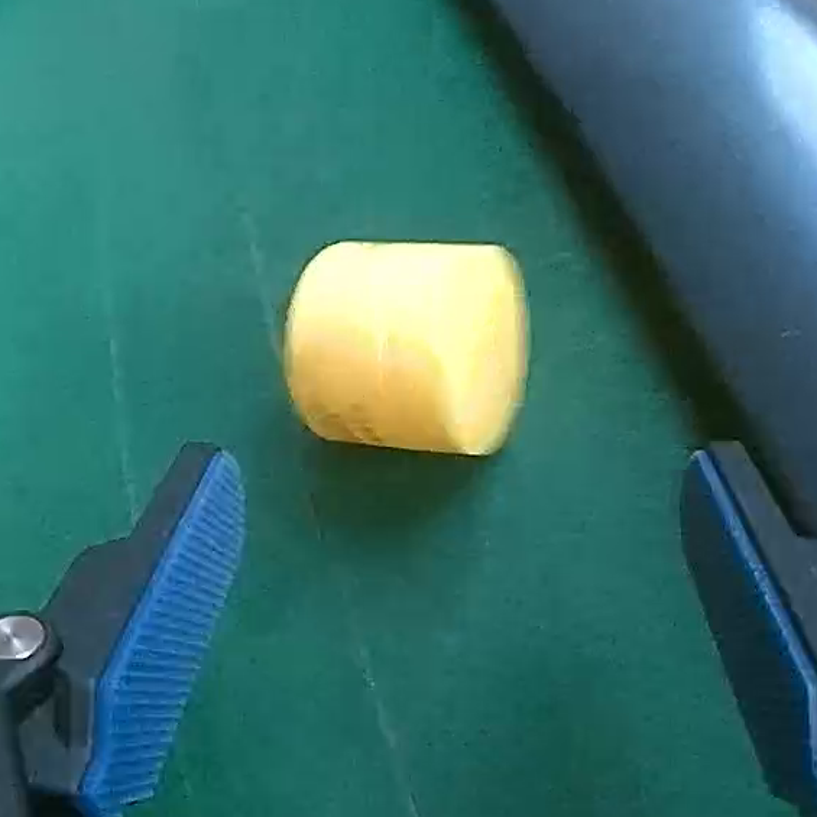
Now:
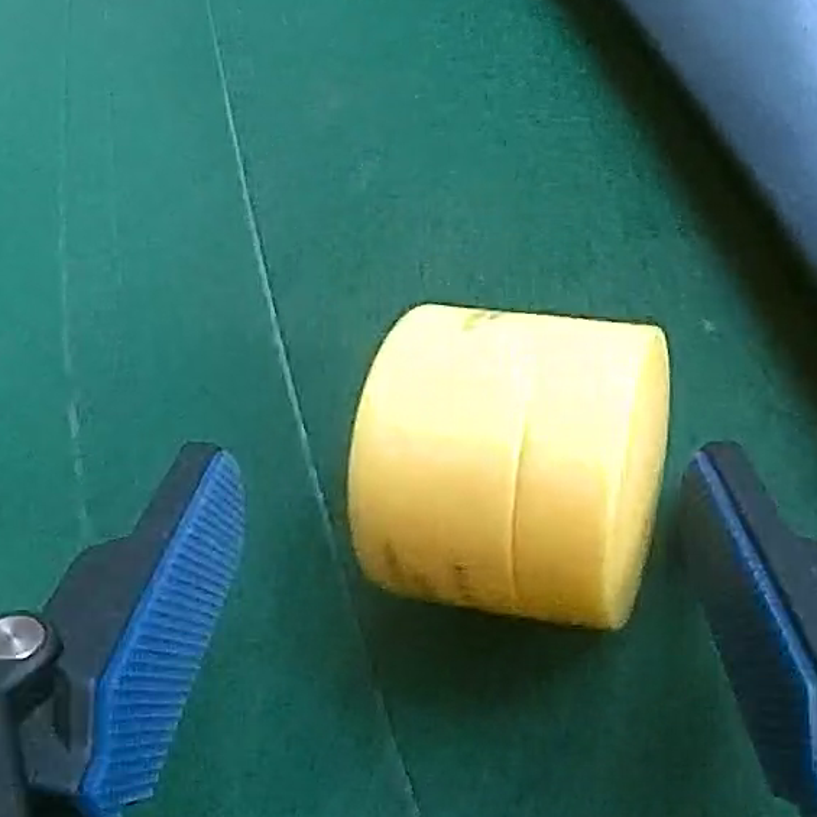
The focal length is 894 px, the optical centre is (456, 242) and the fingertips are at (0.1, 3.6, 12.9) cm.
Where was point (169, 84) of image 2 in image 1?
[182, 108]
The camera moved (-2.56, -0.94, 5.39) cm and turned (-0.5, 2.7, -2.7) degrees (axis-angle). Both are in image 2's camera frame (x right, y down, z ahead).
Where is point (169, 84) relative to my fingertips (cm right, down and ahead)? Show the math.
In image 1: (182, 108)
Lens distortion: small
Without the rotation = (182, 108) rotated by (0.5, -2.7, 2.7) degrees = (142, 84)
Parallax in x = 142 − 169 = -27 px
Pixels from centre = 142 − 456 = -314 px
Depth = (focal length × move right − pixels from centre × move ahead) ÷ parallax = (894 × (-2.56) − (-314) × 5.39) ÷ (-27) = (-2288.64 − (-1692.46)) ÷ (-27) = -596.18 ÷ (-27) = 22.1 cm
Right of the camera ≈ -7.5 cm
Down from the camera ≈ -4.1 cm
Offset = (right, down, depth) − fingertips = (-7.5, -4.1, 22.1) − (0.1, 3.6, 12.9) = (-7.6, -7.7, 9.2) cm
Between the fingers? no
